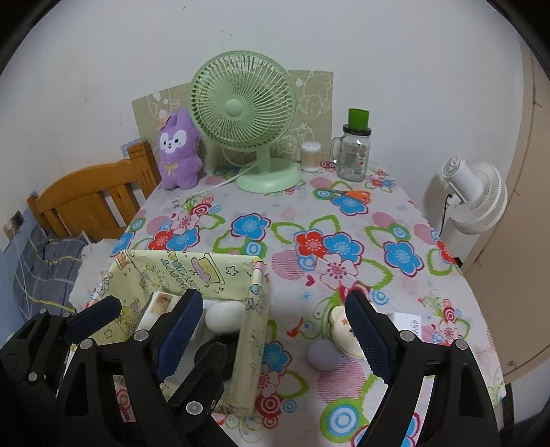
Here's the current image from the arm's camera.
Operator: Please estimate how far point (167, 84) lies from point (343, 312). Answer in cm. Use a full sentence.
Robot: The Euclidean distance from point (167, 84) to point (343, 312) measures 67.6 centimeters.
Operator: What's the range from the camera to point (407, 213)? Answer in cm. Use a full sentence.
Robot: From the lens, point (407, 213) is about 40.3 centimeters away.
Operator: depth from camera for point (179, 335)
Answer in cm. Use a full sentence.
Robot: Looking through the camera, point (179, 335) is about 7.9 centimeters away.
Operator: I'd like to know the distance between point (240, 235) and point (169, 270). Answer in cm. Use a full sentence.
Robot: As the crow flies, point (240, 235) to point (169, 270) is 16.4 centimeters.
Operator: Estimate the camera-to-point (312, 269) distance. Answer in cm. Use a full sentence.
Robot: The camera is separated from point (312, 269) by 31.7 centimeters.
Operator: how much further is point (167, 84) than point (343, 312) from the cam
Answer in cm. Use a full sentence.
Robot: Relative to point (343, 312), point (167, 84) is further back by 18.5 centimeters.
